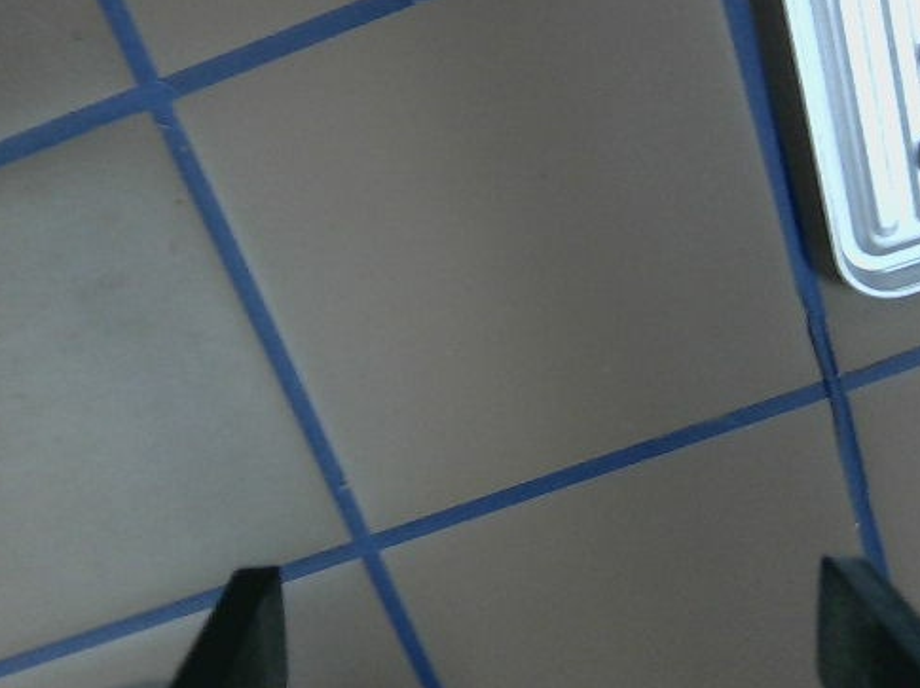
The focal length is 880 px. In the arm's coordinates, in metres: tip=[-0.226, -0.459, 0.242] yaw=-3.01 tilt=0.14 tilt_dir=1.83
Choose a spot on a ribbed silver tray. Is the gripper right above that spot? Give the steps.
Ribbed silver tray: at (858, 95)
Going straight down, the gripper lands at: (496, 258)
Error right in the picture ≈ 0.156 m
Error up in the picture ≈ 0.069 m
Picture right, in the arm's axes = (cos(yaw), sin(yaw)) = (cos(-3.01), sin(-3.01)) = (-0.991, -0.131)
Picture up, in the arm's axes = (-sin(yaw), cos(yaw)) = (0.131, -0.991)
Move = error right × picture right + error up × picture up = 0.156 × (-0.991, -0.131) + 0.069 × (0.131, -0.991) = (-0.146, -0.089) m
New position = tip + move = (-0.226, -0.459) + (-0.146, -0.089) = (-0.372, -0.548) m
Length of the move = √((-0.146)² + (-0.089)²) = 0.171 m
Lined up (within 0.02 m)? 0.171 ≥ 0.02, so no
